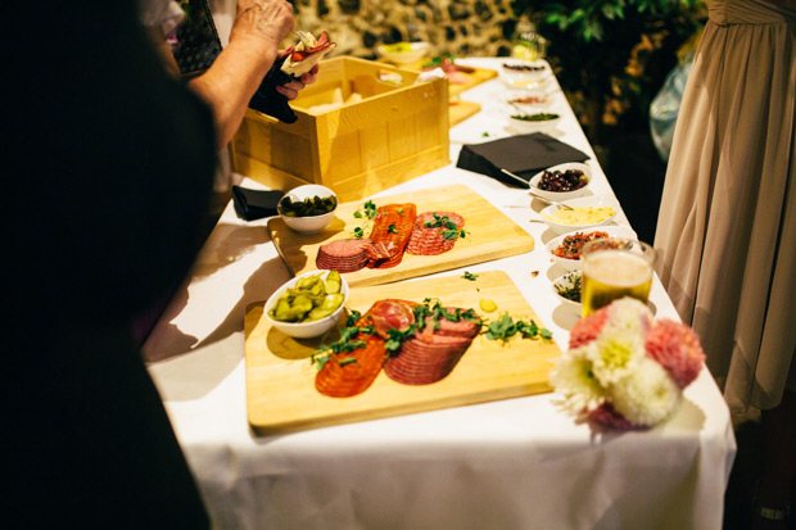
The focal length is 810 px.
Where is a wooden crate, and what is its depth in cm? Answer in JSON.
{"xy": [348, 134], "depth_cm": 146.4}
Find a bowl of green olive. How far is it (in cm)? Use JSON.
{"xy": [308, 304], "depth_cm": 103.7}
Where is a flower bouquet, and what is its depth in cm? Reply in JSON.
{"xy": [627, 366], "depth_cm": 84.6}
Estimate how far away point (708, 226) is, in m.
1.364
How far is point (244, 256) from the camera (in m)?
1.343
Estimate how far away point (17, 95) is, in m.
0.675
